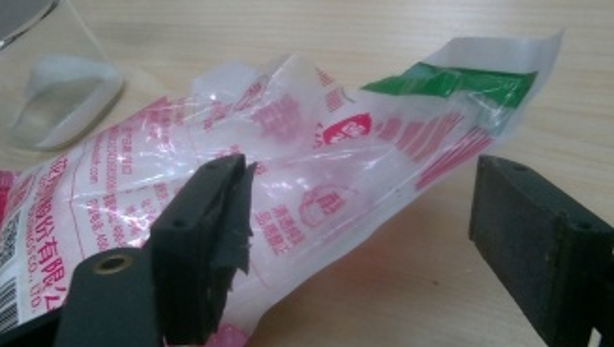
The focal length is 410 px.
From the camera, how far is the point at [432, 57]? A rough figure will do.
6in
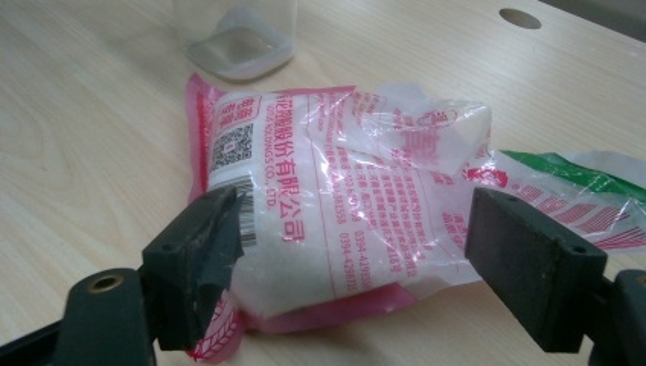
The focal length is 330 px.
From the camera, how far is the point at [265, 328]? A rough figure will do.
5in
